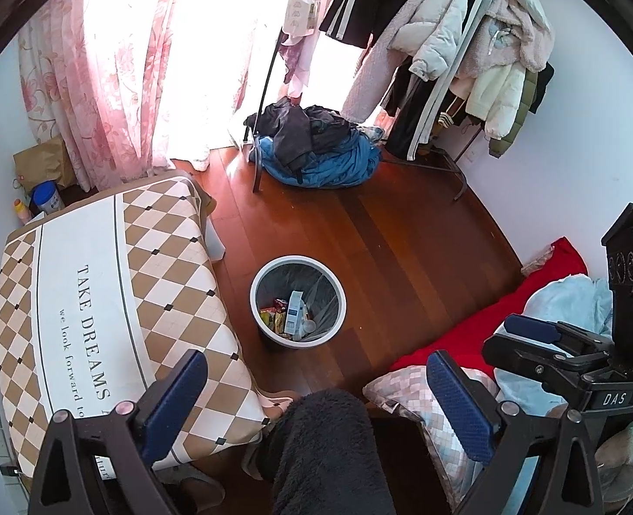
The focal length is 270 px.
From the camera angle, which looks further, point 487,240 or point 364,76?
point 487,240

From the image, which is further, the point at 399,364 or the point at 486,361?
the point at 399,364

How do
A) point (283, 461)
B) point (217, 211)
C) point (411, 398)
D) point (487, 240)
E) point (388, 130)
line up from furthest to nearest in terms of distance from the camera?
1. point (487, 240)
2. point (388, 130)
3. point (217, 211)
4. point (411, 398)
5. point (283, 461)

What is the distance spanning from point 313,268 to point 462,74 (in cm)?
115.6

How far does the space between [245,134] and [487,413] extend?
4.899 feet

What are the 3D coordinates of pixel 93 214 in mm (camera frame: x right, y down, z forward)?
(-507, -108, 445)

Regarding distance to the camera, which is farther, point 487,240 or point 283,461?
point 487,240

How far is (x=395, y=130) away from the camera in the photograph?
1.136 meters

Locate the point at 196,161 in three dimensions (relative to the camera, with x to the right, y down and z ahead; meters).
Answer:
(-0.582, -0.473, 1.151)

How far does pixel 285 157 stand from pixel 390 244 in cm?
62.9

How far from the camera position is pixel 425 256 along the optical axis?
4.182 ft

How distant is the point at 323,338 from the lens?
63.5cm

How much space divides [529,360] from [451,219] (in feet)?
5.342

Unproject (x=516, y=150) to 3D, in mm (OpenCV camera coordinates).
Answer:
(1304, -723, 1280)

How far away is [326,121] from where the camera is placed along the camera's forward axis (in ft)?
3.540

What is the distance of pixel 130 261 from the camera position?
426 mm

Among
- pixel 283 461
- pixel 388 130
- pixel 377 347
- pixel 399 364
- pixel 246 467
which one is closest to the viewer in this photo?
pixel 283 461

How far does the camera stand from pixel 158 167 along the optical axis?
1.038m

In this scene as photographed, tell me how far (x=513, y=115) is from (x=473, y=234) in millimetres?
854

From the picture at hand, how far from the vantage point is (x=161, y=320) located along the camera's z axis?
1.290 ft

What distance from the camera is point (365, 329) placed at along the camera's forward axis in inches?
38.62

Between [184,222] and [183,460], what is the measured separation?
0.448 m

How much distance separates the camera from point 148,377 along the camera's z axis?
0.338 m
